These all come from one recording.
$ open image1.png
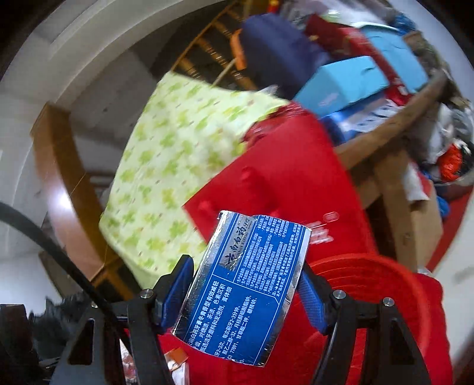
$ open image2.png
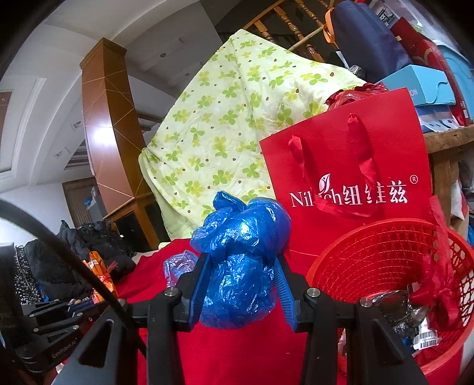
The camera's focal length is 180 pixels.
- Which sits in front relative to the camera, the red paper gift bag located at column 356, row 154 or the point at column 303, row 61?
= red paper gift bag located at column 356, row 154
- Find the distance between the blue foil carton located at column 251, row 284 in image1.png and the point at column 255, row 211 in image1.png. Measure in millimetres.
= 195
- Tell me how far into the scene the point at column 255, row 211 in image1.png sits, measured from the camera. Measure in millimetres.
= 284
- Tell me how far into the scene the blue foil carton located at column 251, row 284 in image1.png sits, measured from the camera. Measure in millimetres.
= 93
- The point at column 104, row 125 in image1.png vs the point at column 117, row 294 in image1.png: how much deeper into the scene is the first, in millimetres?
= 1186
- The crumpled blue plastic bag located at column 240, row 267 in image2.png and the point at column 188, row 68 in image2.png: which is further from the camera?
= point at column 188, row 68 in image2.png
